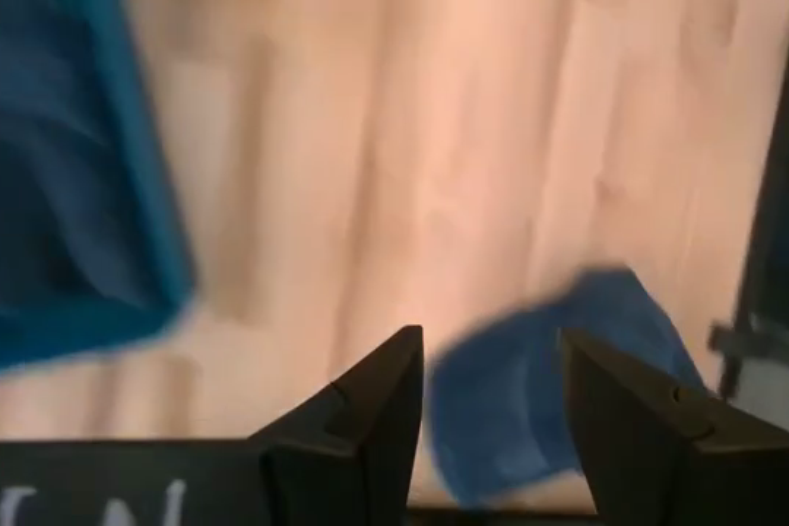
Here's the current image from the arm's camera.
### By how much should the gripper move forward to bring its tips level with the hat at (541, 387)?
19.0 cm

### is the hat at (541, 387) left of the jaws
no

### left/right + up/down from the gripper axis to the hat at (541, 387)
5.4 cm right, 13.9 cm down

